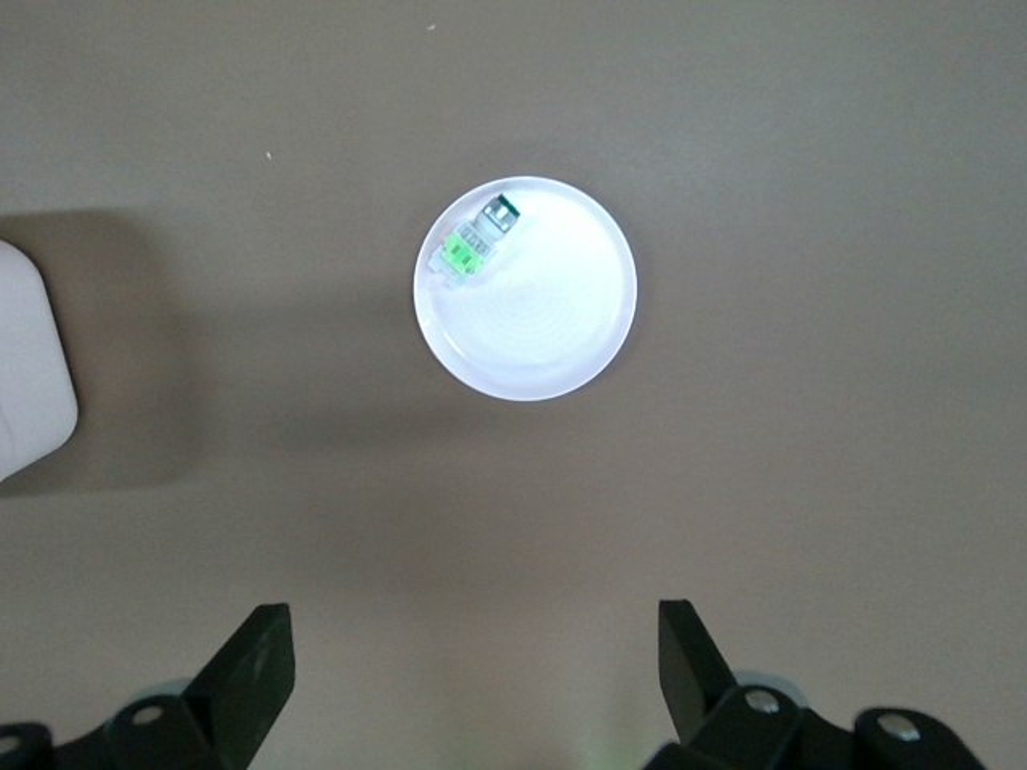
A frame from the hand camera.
0.42 m of clearance, enough for the pink plate? Answer: yep
distance camera the pink plate Answer: roughly 0.528 m
